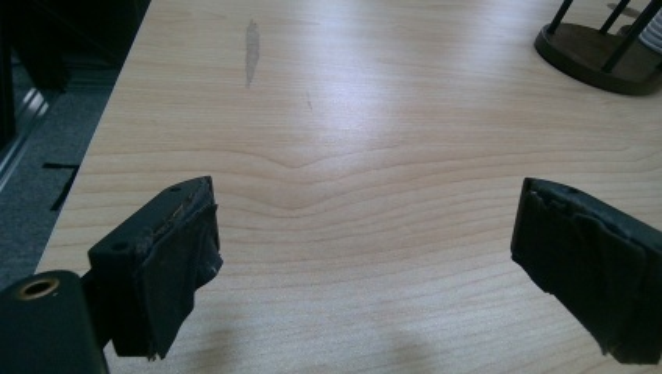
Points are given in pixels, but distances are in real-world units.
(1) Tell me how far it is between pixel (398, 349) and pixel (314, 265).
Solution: 41 millimetres
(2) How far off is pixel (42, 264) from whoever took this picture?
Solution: 114 millimetres
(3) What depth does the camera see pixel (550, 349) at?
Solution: 121 millimetres
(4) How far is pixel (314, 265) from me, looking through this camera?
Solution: 129 millimetres
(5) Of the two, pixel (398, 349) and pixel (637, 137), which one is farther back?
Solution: Pixel (637, 137)
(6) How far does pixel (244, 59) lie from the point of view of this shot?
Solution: 221 millimetres
